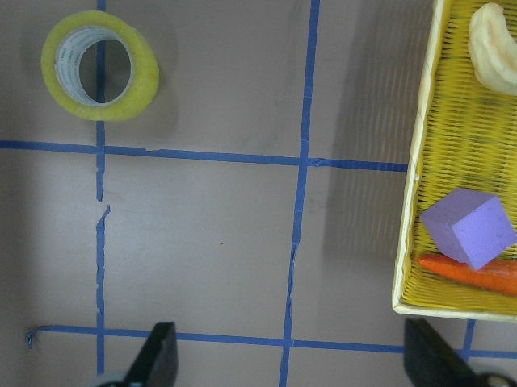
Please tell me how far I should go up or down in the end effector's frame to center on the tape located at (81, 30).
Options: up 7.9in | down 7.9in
up 7.9in
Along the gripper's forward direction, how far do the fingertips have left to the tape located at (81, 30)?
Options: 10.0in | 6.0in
10.0in
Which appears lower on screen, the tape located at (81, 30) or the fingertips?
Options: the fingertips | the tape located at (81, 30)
the fingertips
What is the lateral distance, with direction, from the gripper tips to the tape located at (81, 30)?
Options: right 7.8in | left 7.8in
left 7.8in
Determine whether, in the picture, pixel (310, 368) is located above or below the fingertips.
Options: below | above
below
